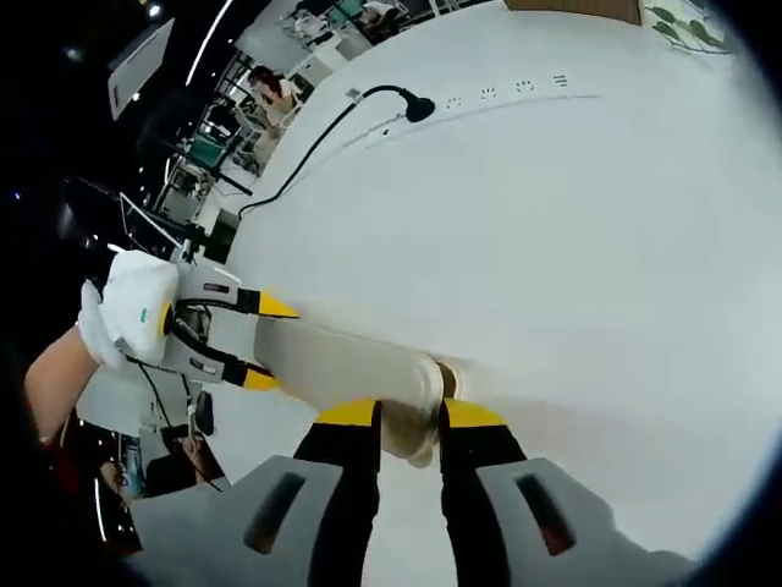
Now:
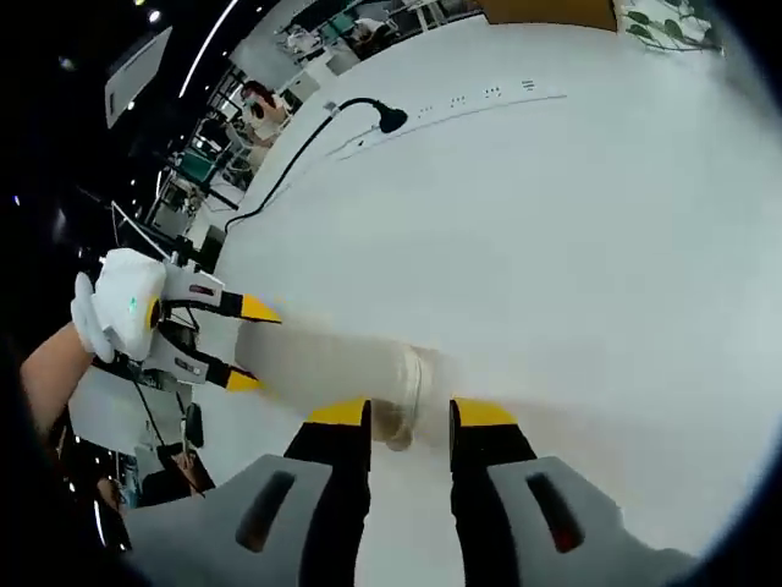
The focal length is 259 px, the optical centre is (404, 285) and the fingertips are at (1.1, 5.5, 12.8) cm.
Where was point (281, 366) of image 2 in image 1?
[301, 364]
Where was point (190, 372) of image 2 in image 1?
[205, 372]
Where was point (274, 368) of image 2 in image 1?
[293, 367]
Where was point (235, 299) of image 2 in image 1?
[252, 295]
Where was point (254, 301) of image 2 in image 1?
[272, 298]
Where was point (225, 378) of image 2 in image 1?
[242, 377]
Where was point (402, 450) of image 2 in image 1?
[413, 450]
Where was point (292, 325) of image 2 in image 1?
[312, 320]
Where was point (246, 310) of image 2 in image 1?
[263, 307]
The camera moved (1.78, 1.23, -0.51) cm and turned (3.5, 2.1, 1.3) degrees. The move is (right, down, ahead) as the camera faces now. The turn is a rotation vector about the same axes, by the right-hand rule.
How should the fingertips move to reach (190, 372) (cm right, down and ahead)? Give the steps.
Same point in image 1: (205, 372)
Lens distortion: too large to triangulate
Depth by eye ≈ 16.4 cm
Right of the camera ≈ -19.5 cm
Down from the camera ≈ 7.9 cm
Offset = (right, down, depth) − fingertips = (-19.5, 7.9, 16.4) − (1.1, 5.5, 12.8) = (-20.6, 2.4, 3.6) cm
Would the fingertips close on that exact spot? no
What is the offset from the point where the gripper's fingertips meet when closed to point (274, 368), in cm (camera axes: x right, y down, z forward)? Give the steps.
Same point in image 1: (293, 367)
Lens distortion: too large to triangulate
Depth by eye ≈ 20.4 cm
Right of the camera ≈ -11.8 cm
Down from the camera ≈ 7.5 cm
Offset = (right, down, depth) − fingertips = (-11.8, 7.5, 20.4) − (1.1, 5.5, 12.8) = (-12.9, 2.0, 7.6) cm
Would the fingertips close on that exact spot? no
